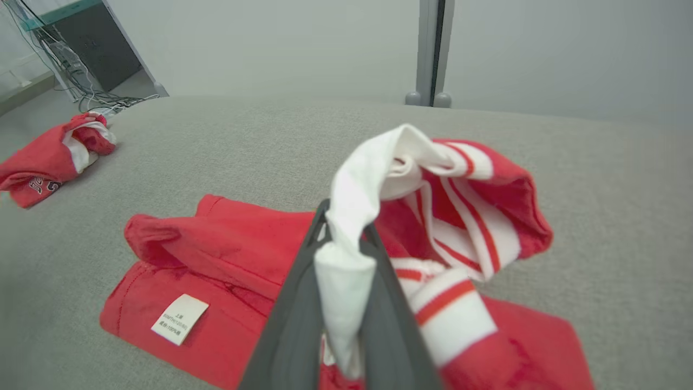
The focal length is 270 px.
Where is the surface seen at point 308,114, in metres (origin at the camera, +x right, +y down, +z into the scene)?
(-0.054, -0.120, 0.408)

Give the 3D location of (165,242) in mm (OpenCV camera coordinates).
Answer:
(-133, 39, 196)

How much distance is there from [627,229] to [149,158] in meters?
0.54

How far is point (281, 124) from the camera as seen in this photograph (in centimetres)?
39.0

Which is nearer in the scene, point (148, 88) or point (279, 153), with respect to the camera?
point (279, 153)

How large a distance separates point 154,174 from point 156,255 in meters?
0.19

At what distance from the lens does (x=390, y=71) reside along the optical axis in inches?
24.89

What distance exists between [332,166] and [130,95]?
6.519 feet

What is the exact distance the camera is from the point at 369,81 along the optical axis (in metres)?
0.67

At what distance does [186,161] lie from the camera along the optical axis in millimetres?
352

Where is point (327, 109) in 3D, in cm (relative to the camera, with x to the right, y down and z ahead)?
(-2.4, -12.9, 41.4)

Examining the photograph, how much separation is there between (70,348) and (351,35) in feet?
2.24

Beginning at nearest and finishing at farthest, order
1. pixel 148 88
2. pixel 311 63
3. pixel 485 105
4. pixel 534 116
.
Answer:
pixel 534 116 < pixel 485 105 < pixel 311 63 < pixel 148 88

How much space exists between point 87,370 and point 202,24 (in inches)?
33.22

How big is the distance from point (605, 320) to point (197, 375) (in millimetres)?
277

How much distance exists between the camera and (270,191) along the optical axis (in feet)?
0.93

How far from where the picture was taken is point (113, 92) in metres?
1.74

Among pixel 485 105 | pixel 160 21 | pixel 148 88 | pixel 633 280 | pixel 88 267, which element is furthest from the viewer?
pixel 148 88

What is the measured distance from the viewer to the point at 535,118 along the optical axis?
1.086 ft

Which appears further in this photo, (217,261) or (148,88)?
(148,88)

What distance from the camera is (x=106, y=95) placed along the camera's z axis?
5.583 feet

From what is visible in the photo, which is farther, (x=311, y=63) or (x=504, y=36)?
(x=311, y=63)

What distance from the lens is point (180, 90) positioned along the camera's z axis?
3.229ft
